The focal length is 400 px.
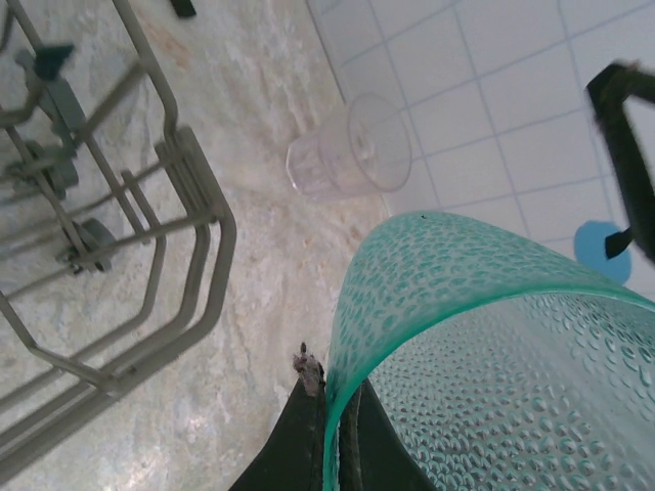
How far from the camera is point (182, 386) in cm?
28.5

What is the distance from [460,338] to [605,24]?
0.359 m

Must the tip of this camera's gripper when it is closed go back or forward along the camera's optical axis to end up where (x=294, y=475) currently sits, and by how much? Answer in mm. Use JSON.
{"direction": "back", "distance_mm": 41}

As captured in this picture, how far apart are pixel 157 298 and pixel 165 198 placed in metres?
0.072

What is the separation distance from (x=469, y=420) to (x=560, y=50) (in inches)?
15.05

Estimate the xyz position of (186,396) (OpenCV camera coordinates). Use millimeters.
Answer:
(-100, 107, 286)

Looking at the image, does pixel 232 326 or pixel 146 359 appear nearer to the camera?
pixel 146 359

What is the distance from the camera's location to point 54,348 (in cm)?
23.4

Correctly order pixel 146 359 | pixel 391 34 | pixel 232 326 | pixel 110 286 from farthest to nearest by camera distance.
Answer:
pixel 391 34 > pixel 232 326 > pixel 110 286 > pixel 146 359

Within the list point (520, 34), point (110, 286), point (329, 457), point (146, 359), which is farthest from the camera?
point (520, 34)

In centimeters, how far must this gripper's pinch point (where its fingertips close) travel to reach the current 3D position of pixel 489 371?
6.6

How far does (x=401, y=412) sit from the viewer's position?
0.422 feet

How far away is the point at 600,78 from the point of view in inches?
6.35

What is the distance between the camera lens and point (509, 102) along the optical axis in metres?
0.415

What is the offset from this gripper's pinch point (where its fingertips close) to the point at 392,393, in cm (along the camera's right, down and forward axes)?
(2.1, 1.6, 3.8)

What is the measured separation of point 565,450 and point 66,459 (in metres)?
0.260

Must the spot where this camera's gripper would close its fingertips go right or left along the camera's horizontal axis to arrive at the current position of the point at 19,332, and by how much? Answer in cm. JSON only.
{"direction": "left", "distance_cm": 16.8}

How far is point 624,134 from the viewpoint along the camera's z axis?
0.159m

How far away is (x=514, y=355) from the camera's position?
0.433ft

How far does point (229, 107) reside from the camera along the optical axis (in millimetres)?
338

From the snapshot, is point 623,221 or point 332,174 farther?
point 623,221

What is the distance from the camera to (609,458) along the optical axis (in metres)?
0.103

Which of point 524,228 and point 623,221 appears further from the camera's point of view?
point 524,228

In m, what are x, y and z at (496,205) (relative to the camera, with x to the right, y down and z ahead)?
(0.200, -0.050, 0.470)

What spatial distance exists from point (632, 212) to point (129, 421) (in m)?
0.300

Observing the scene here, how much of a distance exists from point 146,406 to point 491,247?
0.257 m

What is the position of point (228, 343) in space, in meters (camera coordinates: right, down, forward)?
(-0.076, 0.075, 0.313)
